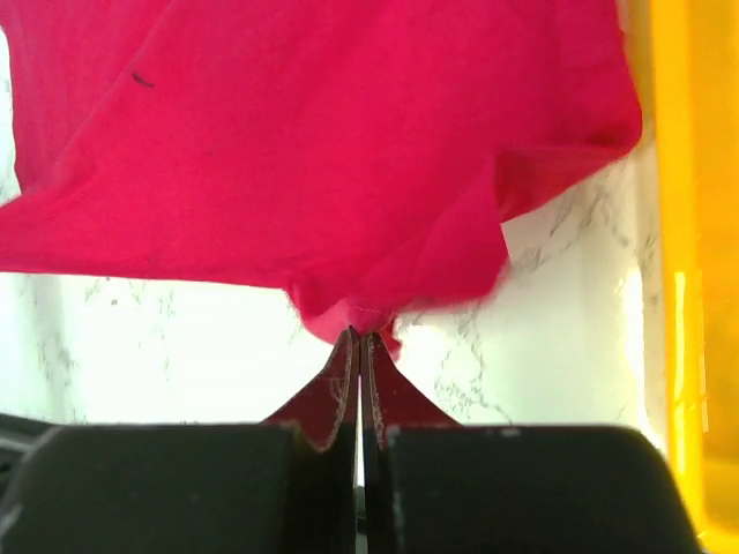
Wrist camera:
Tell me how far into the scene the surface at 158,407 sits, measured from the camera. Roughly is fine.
Depth: 0.43 meters.
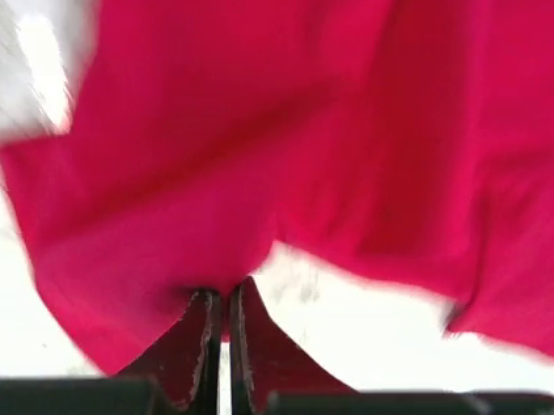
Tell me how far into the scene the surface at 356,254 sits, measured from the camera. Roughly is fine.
Depth: 0.24 meters.
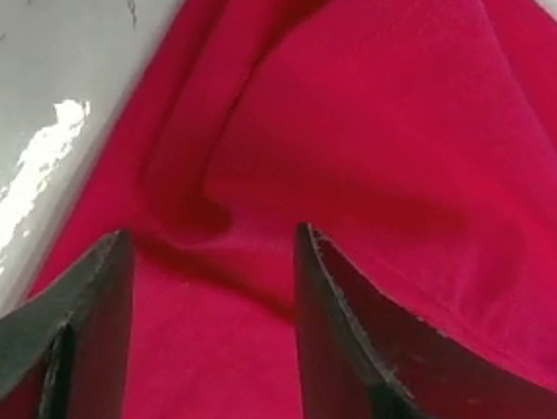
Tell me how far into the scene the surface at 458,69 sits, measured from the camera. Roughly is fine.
Depth: 0.18 meters.
